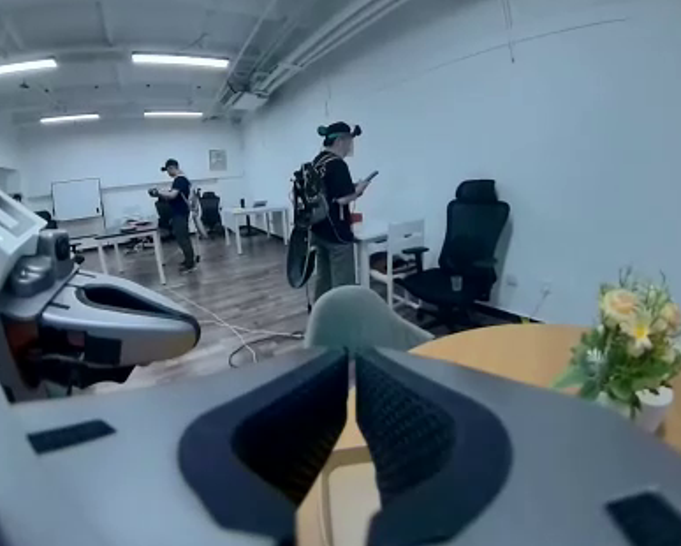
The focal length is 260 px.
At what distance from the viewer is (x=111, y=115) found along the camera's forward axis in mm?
3780

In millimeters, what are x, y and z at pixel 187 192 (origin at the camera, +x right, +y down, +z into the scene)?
(-2169, -1045, 3319)

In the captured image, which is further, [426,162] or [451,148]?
[426,162]

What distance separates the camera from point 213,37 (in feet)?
9.061

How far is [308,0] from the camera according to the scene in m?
2.056

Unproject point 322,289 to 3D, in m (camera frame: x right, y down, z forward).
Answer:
(-0.135, 0.130, 2.062)

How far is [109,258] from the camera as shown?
4165 millimetres

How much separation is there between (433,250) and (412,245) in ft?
1.702

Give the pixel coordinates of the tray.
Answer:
(347, 509)

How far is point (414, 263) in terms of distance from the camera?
216.3 cm

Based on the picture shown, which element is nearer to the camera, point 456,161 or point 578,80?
point 578,80

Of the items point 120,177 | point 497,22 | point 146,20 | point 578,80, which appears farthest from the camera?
point 120,177

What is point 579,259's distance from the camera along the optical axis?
4.537ft

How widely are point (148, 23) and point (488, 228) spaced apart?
186.34 inches

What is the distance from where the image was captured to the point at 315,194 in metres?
1.654

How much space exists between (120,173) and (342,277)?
18.446 ft

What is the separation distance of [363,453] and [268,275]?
3.202m

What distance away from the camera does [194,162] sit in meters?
5.008
